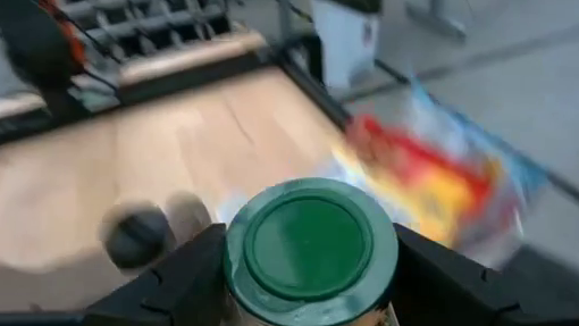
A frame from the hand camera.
[INFO] the green-lidded jar at (312, 265) depth estimate: 9.0 cm
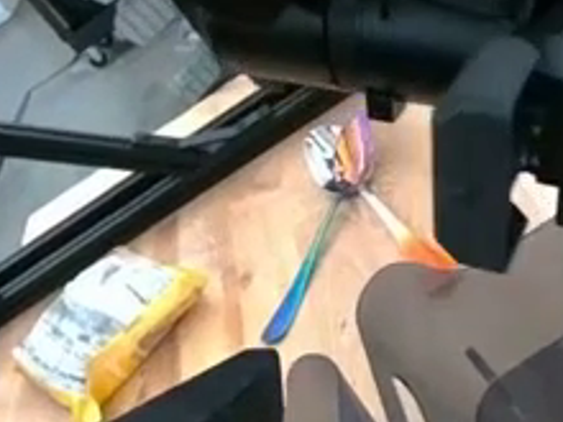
[INFO] the surface at (543, 418) depth estimate: 33.1 cm
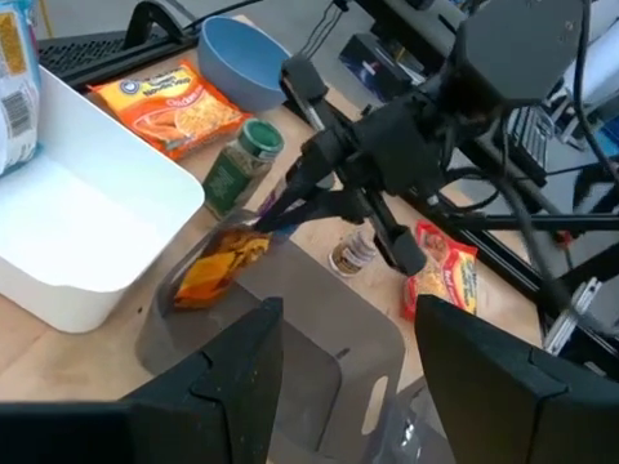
[INFO] the surface at (71, 396) depth estimate: 27.5 cm
